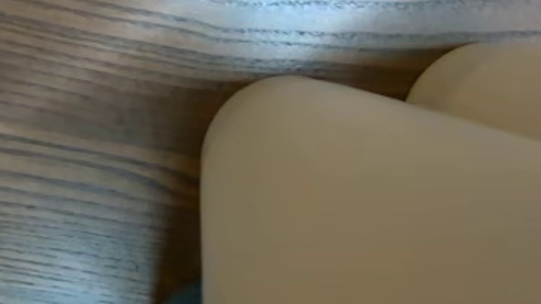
I need to know which is nearer the camera, point (195,227) or point (135,15).
Answer:
Point (135,15).
Find the distance between point (135,15) and point (257,80). Use cm.
Answer:
5.3 centimetres.
How far away does point (257,80) sit from the point where this was shot? Use cm.
Answer:
19.7 centimetres.
